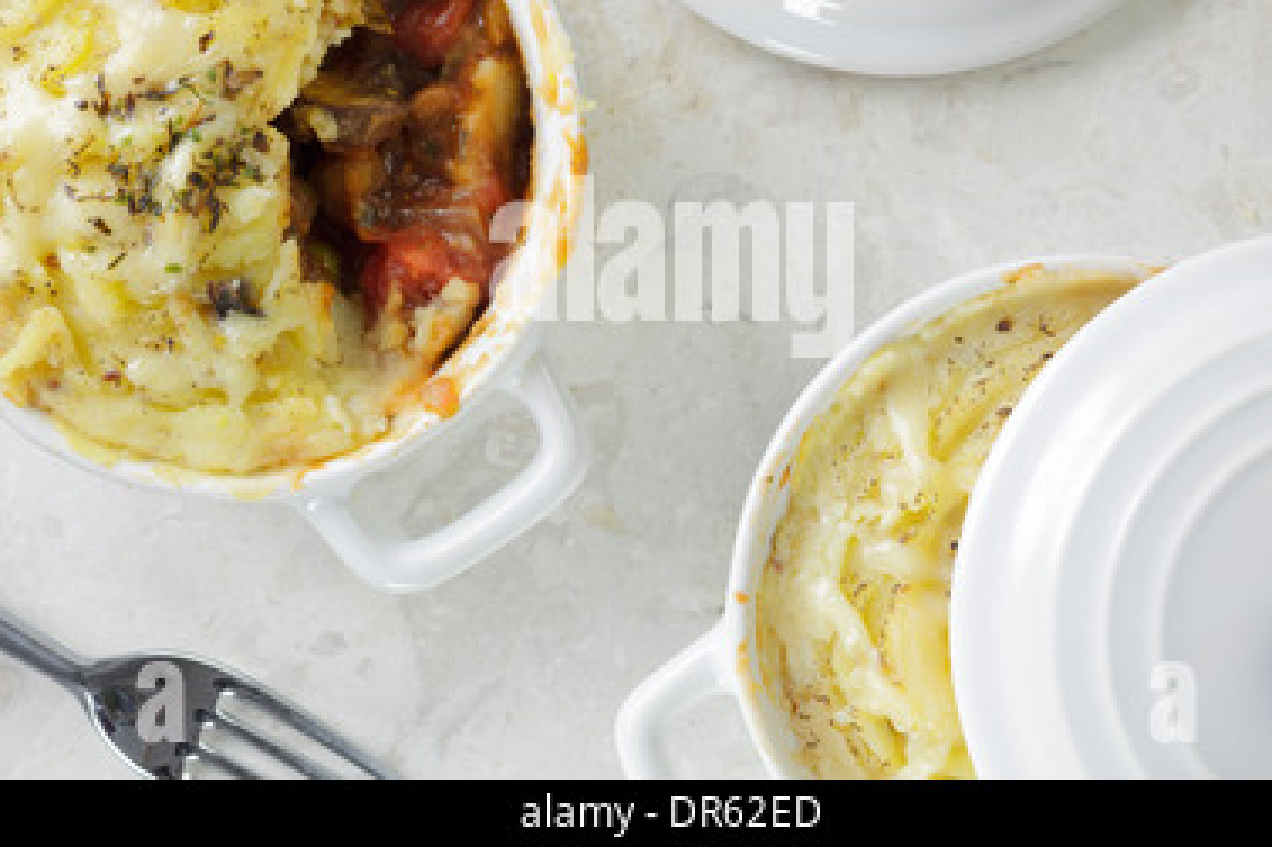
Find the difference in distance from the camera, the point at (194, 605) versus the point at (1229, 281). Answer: 72 mm
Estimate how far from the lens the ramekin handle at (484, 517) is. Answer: 423 mm
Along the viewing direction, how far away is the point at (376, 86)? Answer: 427 mm
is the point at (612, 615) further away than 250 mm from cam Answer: yep
